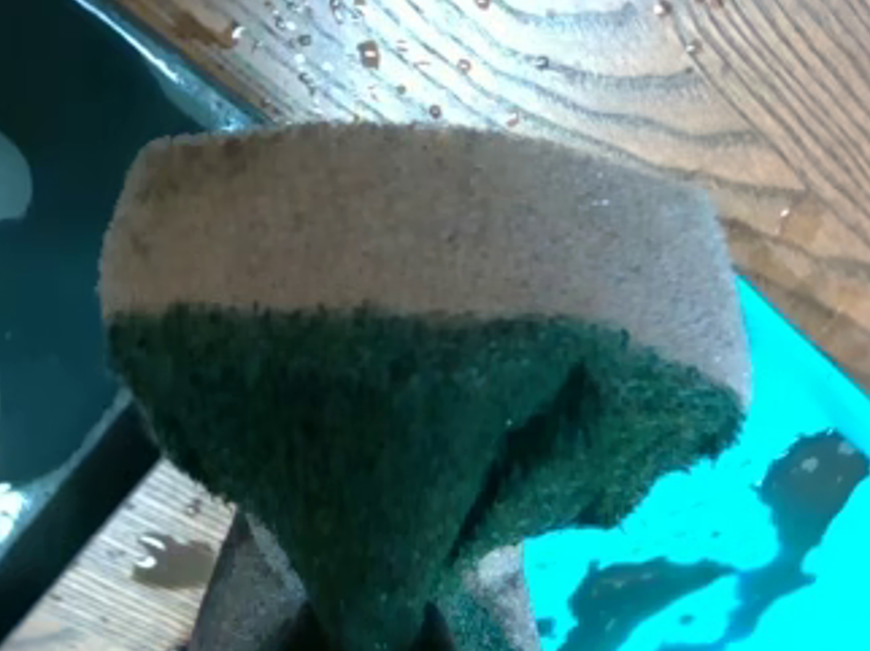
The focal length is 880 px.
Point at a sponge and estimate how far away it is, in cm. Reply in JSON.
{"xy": [425, 311], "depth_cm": 6.4}
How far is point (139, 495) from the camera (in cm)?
29.7
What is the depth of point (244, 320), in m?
0.066
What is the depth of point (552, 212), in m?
0.068
